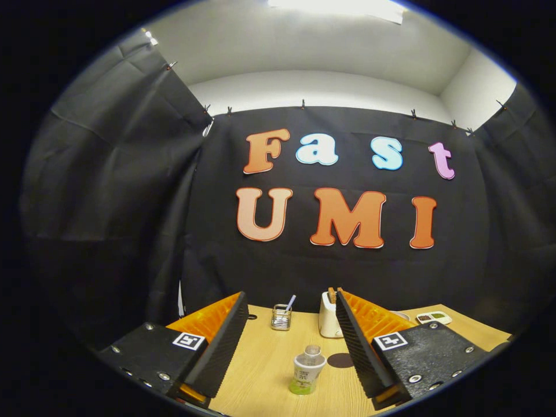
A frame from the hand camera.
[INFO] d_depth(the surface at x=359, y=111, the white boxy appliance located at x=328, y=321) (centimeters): 52.6
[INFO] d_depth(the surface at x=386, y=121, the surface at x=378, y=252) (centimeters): 20.2
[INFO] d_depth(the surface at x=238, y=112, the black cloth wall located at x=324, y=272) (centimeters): 44.6
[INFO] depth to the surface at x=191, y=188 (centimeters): 104.8
